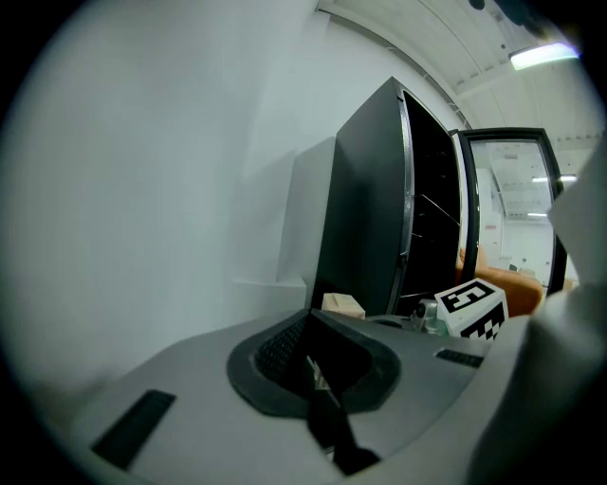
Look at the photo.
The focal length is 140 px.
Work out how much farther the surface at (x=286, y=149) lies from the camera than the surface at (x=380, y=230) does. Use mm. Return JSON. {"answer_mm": 150}
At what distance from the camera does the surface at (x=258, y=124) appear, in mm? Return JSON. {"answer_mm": 403}
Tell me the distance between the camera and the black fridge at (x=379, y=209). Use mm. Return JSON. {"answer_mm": 302}
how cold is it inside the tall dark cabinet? Can't tell from a photo.
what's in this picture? A fisheye view over a grey surface with a black-rimmed recess, with a pale block, a black-and-white marker box and a tall dark cabinet with an open glass door behind it.
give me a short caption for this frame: Fisheye wrist-camera view of a tall dark cabinet with its glass door open against a white wall.
